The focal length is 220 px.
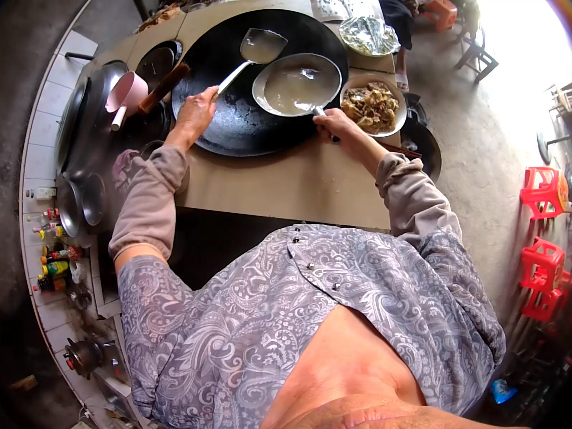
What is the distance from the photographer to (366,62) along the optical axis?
490 mm

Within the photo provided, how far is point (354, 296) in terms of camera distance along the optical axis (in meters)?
0.208

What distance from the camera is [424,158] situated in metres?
0.845

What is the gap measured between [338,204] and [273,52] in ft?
1.552

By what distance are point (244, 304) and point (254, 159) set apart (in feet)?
1.380

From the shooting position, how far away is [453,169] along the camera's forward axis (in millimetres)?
1207

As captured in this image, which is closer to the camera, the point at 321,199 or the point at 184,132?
the point at 184,132

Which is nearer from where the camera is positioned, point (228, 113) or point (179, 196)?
point (179, 196)

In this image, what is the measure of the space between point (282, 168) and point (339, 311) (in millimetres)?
418

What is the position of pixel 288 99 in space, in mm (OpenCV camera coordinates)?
(12, -319, 556)

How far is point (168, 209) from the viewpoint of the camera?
1.067ft

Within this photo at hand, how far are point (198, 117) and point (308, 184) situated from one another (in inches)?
12.10

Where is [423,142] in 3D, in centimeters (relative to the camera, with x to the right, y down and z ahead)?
(63.8, -32.4, 83.2)

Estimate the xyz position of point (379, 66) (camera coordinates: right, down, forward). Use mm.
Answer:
(279, -425, 492)

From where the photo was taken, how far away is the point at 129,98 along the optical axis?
500 millimetres

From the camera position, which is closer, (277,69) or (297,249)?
(297,249)

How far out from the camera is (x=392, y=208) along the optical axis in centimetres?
35.2

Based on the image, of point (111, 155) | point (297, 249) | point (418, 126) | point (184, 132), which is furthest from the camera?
point (418, 126)

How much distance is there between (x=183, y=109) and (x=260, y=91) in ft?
0.967

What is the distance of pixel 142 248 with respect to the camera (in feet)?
0.864

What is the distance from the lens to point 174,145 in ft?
1.070

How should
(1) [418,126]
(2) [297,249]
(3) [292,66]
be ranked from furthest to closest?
(1) [418,126]
(3) [292,66]
(2) [297,249]

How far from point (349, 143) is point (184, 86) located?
58.9 cm
